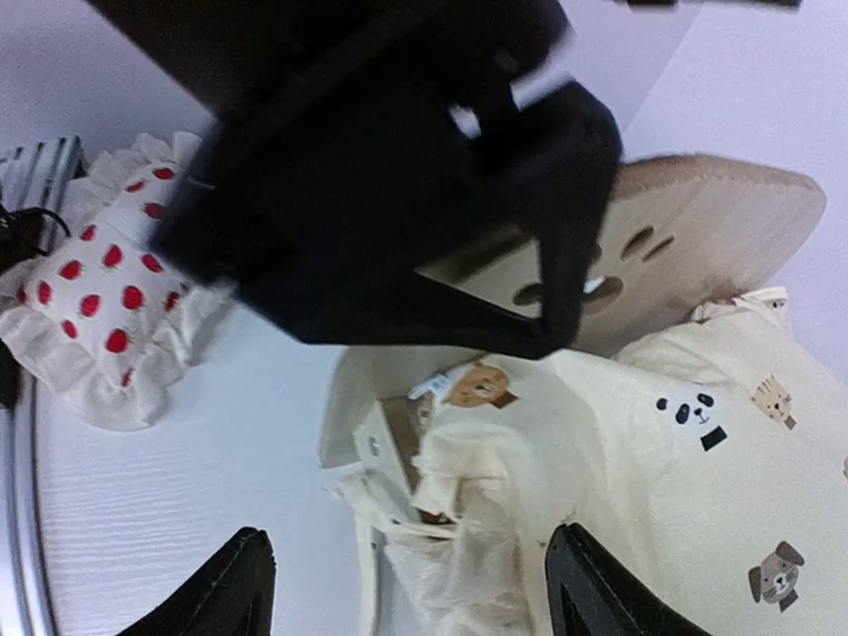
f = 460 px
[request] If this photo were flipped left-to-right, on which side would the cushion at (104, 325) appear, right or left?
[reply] Right
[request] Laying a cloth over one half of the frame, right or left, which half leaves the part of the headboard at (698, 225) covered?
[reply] Right
